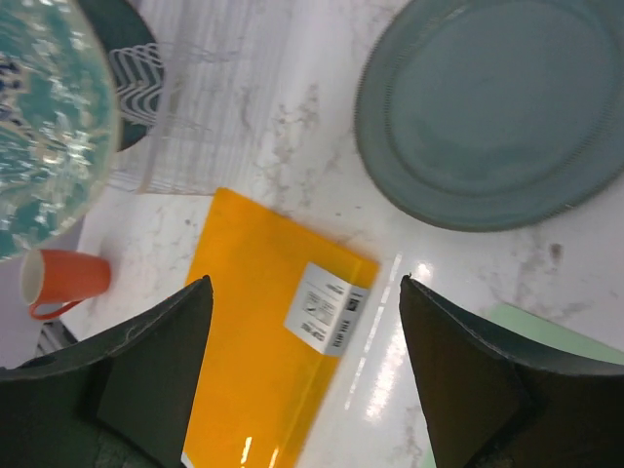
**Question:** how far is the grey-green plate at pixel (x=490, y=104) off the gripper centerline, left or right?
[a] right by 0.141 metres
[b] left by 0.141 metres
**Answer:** a

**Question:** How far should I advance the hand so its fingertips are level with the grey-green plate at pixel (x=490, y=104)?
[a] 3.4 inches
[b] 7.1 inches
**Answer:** b

